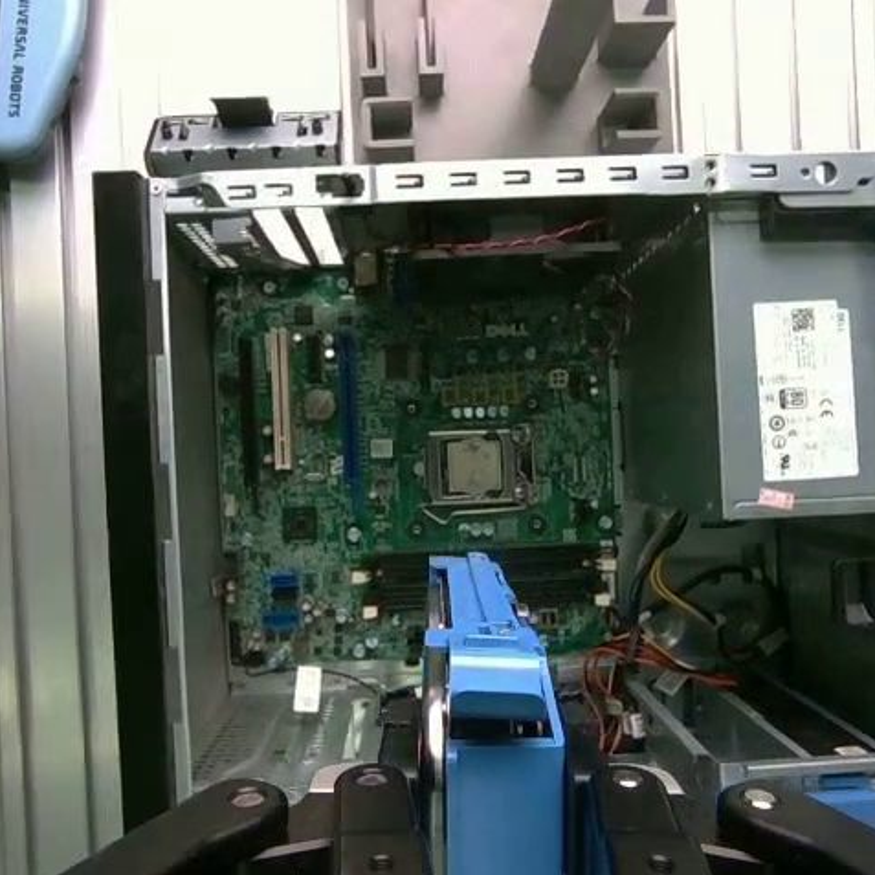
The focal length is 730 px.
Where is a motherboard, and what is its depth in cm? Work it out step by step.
Position in the image: (409, 417)
Opposite edges: (220, 464), (611, 451)
Span in pixels = sqrt((611 - 220)^2 + (464 - 451)^2) = 391 px
True span: about 24.4 cm
Depth = focal length * true span / span in pixels = 730 * 24.4 / 391 = 45.6 cm
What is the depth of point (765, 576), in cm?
46.4
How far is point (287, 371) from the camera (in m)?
0.438
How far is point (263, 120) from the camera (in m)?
0.338
